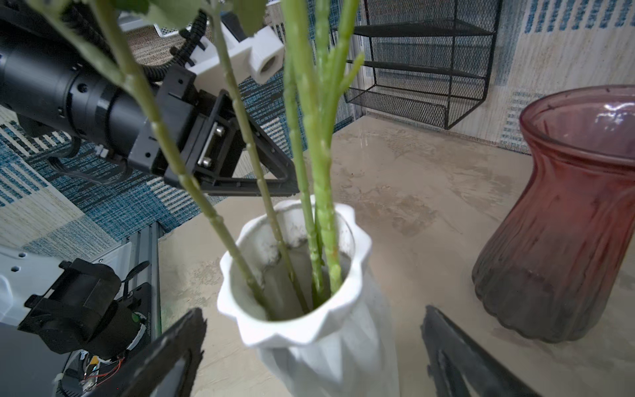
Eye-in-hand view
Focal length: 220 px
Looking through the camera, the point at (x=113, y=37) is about 55 mm away.
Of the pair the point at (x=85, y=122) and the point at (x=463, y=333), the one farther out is the point at (x=85, y=122).
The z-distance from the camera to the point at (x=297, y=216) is 128 mm.
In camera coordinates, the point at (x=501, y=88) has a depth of 454 mm.
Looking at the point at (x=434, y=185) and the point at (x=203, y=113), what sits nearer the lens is the point at (x=203, y=113).
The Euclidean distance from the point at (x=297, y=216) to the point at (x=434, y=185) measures 403 mm.
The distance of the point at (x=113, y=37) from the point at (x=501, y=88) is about 611 mm.
